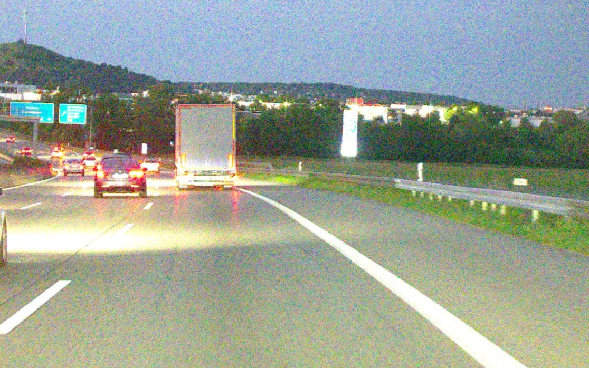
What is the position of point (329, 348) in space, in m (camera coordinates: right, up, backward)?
(0.27, -1.27, -14.12)

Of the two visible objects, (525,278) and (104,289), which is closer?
(104,289)

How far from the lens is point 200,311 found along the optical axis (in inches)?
684

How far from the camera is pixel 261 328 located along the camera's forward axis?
1567 cm

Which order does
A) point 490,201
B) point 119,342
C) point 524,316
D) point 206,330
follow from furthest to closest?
point 490,201, point 524,316, point 206,330, point 119,342

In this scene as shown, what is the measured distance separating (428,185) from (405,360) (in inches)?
1673

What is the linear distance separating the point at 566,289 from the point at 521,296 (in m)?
1.00

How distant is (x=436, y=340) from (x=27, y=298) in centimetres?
558

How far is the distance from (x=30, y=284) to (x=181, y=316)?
3.96m

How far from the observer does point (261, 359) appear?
1346 cm

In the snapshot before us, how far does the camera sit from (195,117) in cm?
7737

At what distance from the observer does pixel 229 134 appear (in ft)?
256

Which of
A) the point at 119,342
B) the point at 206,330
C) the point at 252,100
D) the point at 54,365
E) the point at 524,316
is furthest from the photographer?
the point at 252,100

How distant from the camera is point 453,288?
20169mm

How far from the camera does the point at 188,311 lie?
1741 cm

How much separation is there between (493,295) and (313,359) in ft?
20.7

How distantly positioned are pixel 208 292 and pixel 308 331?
4390 mm

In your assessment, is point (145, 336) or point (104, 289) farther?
point (104, 289)

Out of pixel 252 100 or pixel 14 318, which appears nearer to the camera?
pixel 14 318

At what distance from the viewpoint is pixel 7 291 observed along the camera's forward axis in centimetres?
1943

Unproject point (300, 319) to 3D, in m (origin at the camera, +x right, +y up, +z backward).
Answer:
(0.06, -1.24, -16.65)

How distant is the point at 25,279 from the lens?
2148 cm

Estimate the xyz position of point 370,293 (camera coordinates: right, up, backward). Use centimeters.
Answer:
(82, -118, -1954)
